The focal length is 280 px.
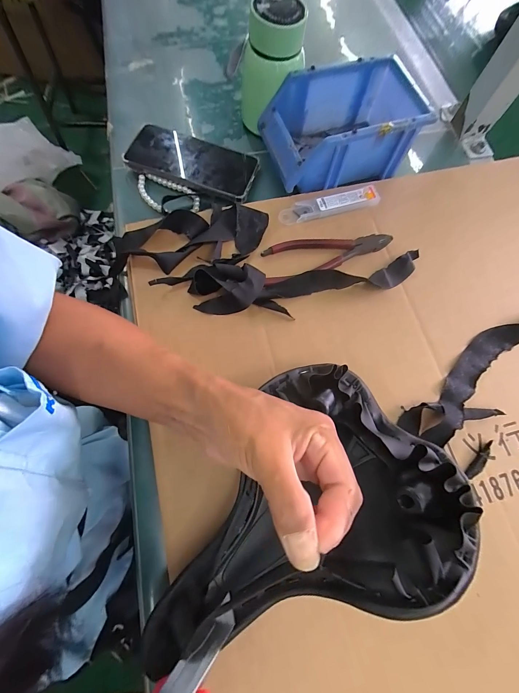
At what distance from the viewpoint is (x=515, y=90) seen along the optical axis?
1.199 ft

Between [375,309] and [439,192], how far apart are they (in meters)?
0.208

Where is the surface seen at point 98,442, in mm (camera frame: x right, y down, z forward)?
(-209, 124, 362)

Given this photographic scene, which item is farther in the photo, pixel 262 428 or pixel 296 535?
pixel 262 428

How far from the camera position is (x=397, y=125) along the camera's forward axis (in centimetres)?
31.6

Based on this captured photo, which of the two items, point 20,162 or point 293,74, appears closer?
point 293,74

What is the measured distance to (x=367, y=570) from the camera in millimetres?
174

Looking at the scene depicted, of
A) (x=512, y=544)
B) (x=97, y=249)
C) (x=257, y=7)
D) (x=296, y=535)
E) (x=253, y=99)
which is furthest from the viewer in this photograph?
(x=97, y=249)

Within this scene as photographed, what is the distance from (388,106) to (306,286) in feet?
1.112

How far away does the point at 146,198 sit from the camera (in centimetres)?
35.7

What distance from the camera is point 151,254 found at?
1.001 ft

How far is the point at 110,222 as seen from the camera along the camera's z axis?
1286 millimetres

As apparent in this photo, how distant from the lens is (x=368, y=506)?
202 mm

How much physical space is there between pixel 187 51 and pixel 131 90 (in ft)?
0.393

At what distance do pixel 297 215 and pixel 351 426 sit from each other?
25.8 centimetres

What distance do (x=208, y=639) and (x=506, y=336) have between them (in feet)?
1.270

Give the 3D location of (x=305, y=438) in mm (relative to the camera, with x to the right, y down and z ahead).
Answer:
(27, 55, 165)

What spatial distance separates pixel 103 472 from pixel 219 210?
14.05 inches

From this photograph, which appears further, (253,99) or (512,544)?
(253,99)

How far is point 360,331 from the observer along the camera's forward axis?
1.007ft

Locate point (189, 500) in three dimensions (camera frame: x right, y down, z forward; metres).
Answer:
(-0.062, 0.135, 0.246)

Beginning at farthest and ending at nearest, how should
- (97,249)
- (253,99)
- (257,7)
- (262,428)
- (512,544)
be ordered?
1. (97,249)
2. (253,99)
3. (257,7)
4. (512,544)
5. (262,428)

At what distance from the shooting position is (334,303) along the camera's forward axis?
0.313 metres
